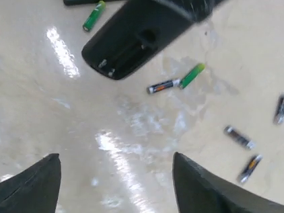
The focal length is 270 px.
How far do the fingertips need to slide left or right to match up with the remote control at pixel 130,45? Report lengths in cm. No need to be exact. Use signs: + is left.

-1

In this picture, how far from the camera is the remote control at pixel 130,45? Report lengths in cm. No need to be exact.

20

